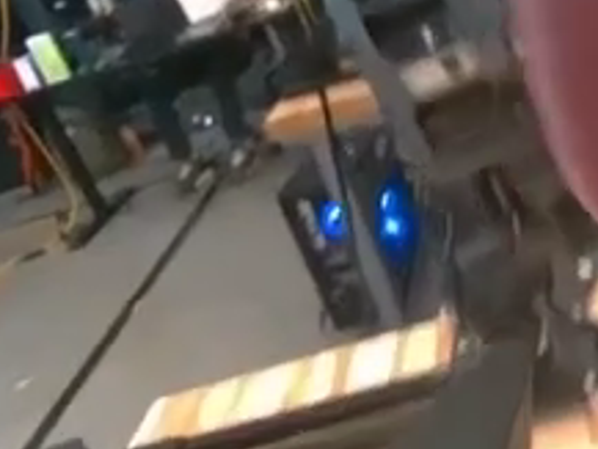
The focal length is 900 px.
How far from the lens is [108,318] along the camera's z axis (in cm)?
354.8

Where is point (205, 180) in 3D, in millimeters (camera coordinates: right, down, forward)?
(-434, -219, 4704)

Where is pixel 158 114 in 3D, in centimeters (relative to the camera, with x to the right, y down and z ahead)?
(-64.1, -53.2, 461.6)

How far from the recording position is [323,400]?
0.82m

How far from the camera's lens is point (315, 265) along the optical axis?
2797 mm

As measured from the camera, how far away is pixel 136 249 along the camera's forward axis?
418.2cm

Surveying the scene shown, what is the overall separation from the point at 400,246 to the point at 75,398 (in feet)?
4.02

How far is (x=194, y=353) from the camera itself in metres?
2.98

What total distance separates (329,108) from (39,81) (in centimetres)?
275.4

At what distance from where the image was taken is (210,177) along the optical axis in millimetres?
4703

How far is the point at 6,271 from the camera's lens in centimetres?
460.8

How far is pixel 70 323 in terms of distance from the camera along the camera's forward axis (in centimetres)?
368.2

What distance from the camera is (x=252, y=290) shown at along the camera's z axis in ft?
10.69

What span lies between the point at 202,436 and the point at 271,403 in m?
0.07

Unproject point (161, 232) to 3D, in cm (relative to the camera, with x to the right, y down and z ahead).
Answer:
(-58.2, 3.8, 427.2)
